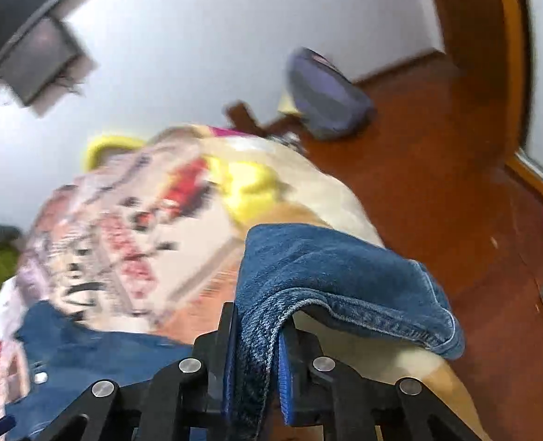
(1) Distance from camera to pixel (x=291, y=100): does it exceed 100 cm?
(A) Yes
(B) No
Solution: (A)
(2) Of the two, pixel (x=342, y=44) and pixel (x=376, y=388), which is closest to the camera?
(A) pixel (x=376, y=388)
(B) pixel (x=342, y=44)
Solution: (A)
(3) What's the as-the-crow-flies distance from pixel (x=336, y=406) to pixel (x=342, y=44)?
(A) 38.7 cm
(B) 168.8 cm
(C) 80.8 cm
(D) 18.5 cm
Solution: (B)
(4) From the camera, how far is pixel (x=336, y=406)?
(A) 1.3 cm
(B) 5.8 cm
(C) 2.8 cm
Solution: (B)
(5) does pixel (x=102, y=214) sit closer to the lens than pixel (x=156, y=115) does
(A) No
(B) Yes
Solution: (B)
(6) Estimate the distance from the camera to pixel (x=355, y=165).
(A) 115.1 cm
(B) 60.3 cm
Solution: (A)
(7) Using depth, how far is pixel (x=376, y=388) from pixel (x=102, y=214)?
(A) 19.8 cm
(B) 61.0 cm
(C) 41.9 cm
(D) 28.8 cm
Solution: (B)
(8) How much is the distance from pixel (x=355, y=165) to pixel (x=156, y=115)?
(A) 98.5 cm
(B) 28.7 cm
(C) 65.3 cm
(D) 43.3 cm
Solution: (A)
